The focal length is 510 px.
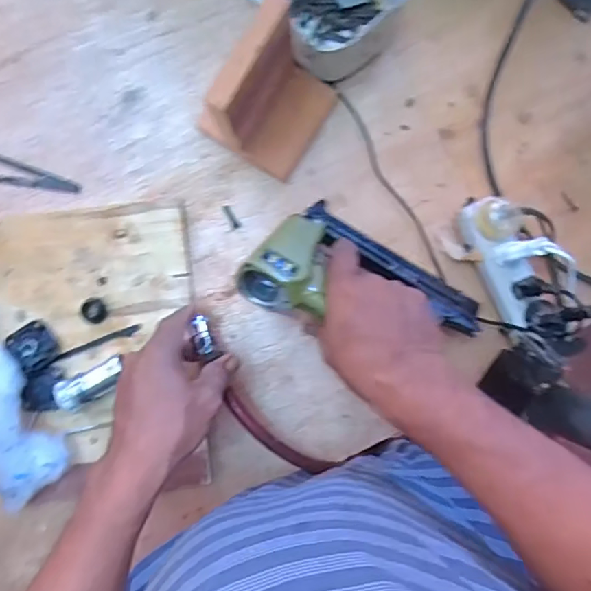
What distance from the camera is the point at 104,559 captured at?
32.3cm

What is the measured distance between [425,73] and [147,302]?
362 millimetres

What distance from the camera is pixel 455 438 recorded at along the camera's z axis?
1.074 feet

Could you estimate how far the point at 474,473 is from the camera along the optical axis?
0.318 meters

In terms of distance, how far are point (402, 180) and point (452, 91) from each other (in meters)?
0.104

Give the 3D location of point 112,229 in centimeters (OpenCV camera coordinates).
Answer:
(-18.1, -6.5, 50.2)

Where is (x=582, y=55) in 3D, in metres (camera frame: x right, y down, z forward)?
(0.292, -0.244, 0.516)

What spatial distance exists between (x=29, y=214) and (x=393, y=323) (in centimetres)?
37.8

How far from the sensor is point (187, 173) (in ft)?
1.662

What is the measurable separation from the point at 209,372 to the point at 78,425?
17.9 centimetres

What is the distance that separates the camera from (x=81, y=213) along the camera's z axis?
505 millimetres

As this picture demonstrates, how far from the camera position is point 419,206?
507 millimetres

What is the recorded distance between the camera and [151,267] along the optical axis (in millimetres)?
504

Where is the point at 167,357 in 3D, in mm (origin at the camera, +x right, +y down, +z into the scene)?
(-99, 48, 391)

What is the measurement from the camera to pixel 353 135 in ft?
1.668

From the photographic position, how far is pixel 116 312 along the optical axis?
50.0 cm

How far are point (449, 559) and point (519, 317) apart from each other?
0.253 metres

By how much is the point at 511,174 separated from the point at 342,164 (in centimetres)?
16.9
